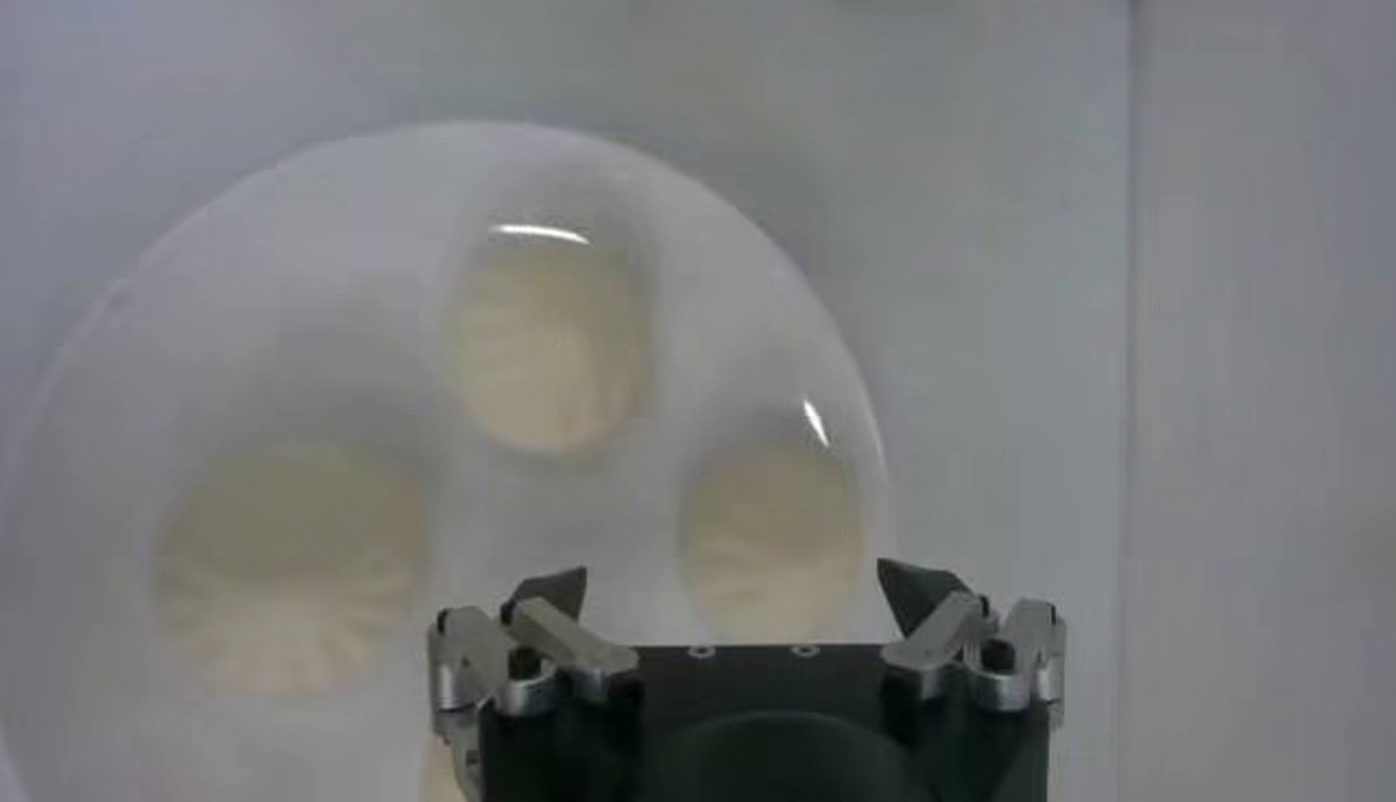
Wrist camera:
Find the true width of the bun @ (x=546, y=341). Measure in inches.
3.2
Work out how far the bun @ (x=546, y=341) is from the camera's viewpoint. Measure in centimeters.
29.3
